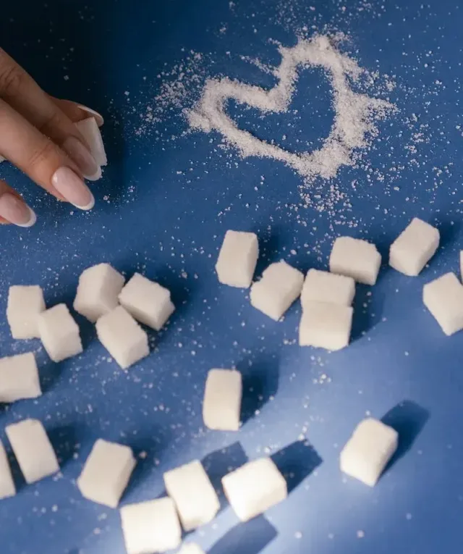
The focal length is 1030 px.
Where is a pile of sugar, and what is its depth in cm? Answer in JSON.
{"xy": [279, 101], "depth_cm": 34.6}
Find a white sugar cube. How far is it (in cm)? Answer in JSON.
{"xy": [192, 494], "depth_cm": 28.7}
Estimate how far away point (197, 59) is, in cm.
35.9
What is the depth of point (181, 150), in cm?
34.0
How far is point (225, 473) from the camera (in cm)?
29.6
